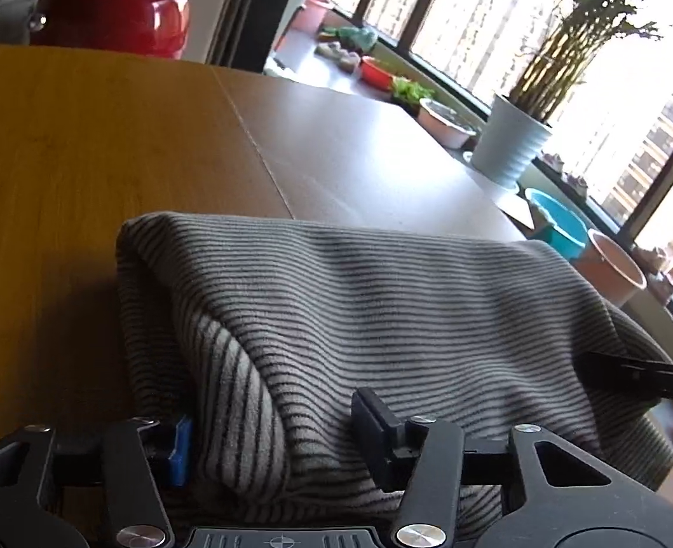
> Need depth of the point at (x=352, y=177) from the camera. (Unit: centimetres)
It's about 39.2 cm away.
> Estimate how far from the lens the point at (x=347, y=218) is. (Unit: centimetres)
Estimated at 33.8 cm.
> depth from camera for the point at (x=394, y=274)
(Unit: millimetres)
206 mm.
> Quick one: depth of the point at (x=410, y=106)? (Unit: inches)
Approximately 101.1 in.
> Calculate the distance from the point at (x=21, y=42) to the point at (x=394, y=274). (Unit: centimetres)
I'd say 91.5 cm.
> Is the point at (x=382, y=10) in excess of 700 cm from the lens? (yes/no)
no
